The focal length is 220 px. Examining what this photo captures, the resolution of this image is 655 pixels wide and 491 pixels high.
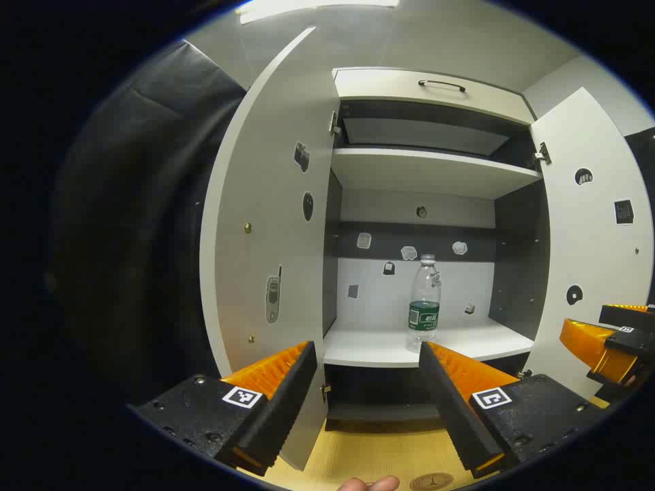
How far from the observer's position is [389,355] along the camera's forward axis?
363mm

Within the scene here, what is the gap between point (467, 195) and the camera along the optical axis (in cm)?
54.7

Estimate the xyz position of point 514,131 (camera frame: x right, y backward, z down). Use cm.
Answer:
(46.8, -33.4, -35.7)

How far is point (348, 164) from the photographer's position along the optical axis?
459 millimetres

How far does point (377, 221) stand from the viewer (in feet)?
2.017

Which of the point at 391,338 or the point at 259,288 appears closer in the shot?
the point at 259,288

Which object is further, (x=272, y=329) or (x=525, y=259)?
(x=525, y=259)

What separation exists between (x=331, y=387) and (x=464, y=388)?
1.725 ft

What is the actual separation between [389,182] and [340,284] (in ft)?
1.172

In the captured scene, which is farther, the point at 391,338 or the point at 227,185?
the point at 391,338

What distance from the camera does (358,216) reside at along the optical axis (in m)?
0.627

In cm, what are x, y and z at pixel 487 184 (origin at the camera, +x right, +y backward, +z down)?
(40.4, -43.2, -18.7)

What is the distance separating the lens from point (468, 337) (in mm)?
401

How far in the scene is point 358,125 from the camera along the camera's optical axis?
0.514 meters

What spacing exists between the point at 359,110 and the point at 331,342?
62.4 centimetres

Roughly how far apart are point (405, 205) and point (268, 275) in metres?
0.527

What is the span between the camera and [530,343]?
272mm

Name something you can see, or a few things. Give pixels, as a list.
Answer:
- round brown coaster (430, 482)
- handle (442, 86)
- clear plastic bottle (423, 301)
